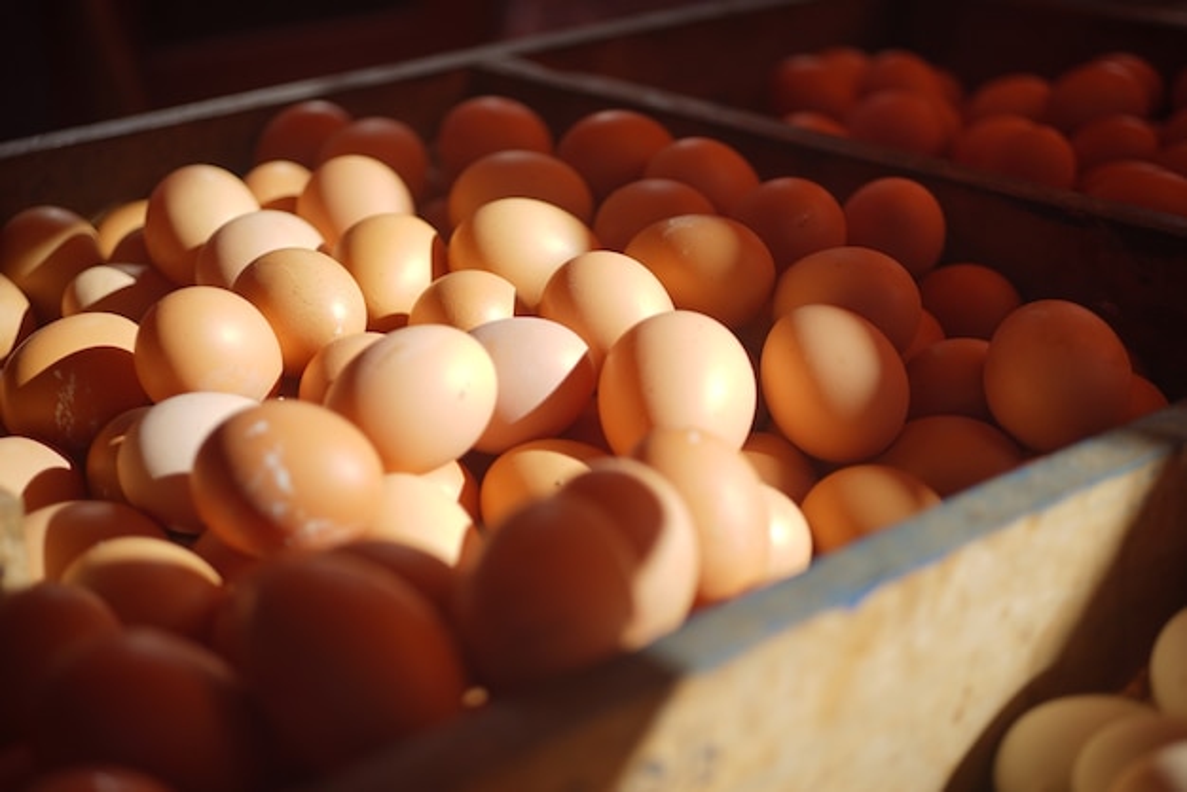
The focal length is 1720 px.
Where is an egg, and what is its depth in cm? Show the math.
Position in the image: (287, 478)
Edge pixels: (190, 480), (382, 478)
Apparent size = sqrt((382 - 190)^2 + (480 - 478)^2) = 192 px
Actual size: about 5.4 cm
Depth = focal length * actual size / apparent size = 1720 * 5.4 / 192 = 48.4 cm
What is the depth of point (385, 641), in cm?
42.4
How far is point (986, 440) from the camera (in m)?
0.567
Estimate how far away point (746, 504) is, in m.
0.487
